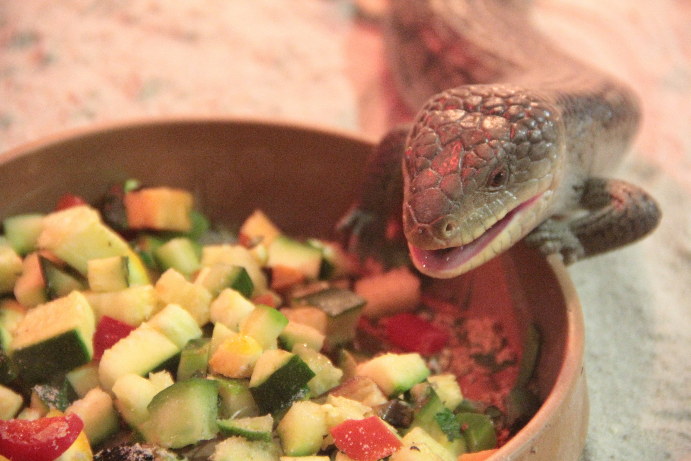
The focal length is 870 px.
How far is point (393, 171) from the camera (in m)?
0.23
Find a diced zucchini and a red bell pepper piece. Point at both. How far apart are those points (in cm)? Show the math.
Diced zucchini: at (54, 338), depth ≈ 18.1 cm
Red bell pepper piece: at (414, 334), depth ≈ 21.8 cm
Offset in the image plane ≈ 7.7 cm
Depth offset = 21.8 - 18.1 = 3.7 cm
Distance = √(offset in the image plane² + depth offset²) = √(7.7² + 3.7²) = 8.5 cm
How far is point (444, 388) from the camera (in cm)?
19.3
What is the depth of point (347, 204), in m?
0.26
